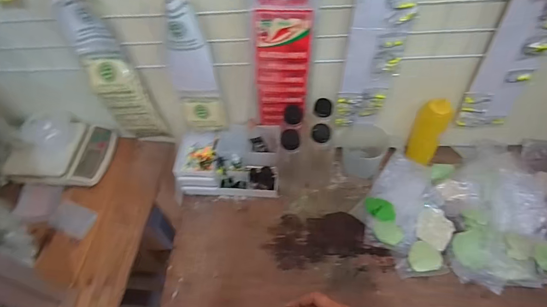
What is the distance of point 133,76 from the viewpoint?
0.710 metres

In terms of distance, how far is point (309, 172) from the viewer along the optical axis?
82.6 cm

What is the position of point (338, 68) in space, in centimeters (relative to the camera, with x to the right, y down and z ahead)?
(12.5, -16.5, 69.4)

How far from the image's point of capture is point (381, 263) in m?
0.745

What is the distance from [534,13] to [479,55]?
0.104m

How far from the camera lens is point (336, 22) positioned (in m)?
0.610

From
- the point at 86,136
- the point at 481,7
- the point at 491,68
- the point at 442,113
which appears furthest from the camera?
the point at 86,136

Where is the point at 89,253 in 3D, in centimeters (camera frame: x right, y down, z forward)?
(-37.1, 20.1, 70.6)

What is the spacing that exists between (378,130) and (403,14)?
29.9 cm

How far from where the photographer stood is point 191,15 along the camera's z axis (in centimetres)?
59.8

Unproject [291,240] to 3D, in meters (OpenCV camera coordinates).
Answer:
(0.039, 0.192, 0.790)

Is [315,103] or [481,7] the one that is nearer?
[481,7]

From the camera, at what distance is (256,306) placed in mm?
719

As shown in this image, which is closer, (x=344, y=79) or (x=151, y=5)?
(x=151, y=5)

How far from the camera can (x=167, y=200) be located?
0.841 meters

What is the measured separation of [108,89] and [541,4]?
30.20 inches

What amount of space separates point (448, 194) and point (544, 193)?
0.178 metres

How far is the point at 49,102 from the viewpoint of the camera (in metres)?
0.830

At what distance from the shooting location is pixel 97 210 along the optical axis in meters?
0.760

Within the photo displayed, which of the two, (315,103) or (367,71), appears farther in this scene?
(315,103)

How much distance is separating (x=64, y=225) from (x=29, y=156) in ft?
0.625

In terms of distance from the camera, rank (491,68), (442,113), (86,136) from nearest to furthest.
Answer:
(491,68) < (442,113) < (86,136)

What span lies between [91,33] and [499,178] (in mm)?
876
